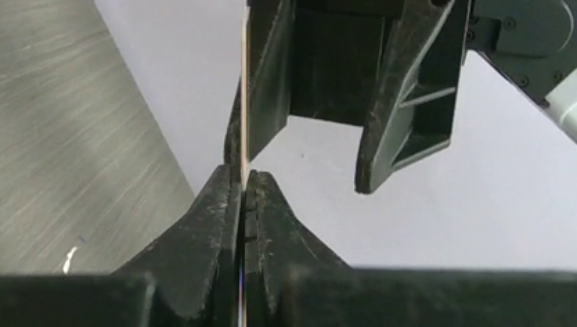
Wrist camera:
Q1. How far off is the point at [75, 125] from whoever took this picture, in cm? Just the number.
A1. 50.4

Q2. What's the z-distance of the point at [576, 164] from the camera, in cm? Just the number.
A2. 70.6

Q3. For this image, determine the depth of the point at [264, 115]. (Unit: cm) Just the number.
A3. 23.4

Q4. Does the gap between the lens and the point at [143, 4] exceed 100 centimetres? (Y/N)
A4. N

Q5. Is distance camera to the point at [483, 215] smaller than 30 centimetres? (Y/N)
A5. N

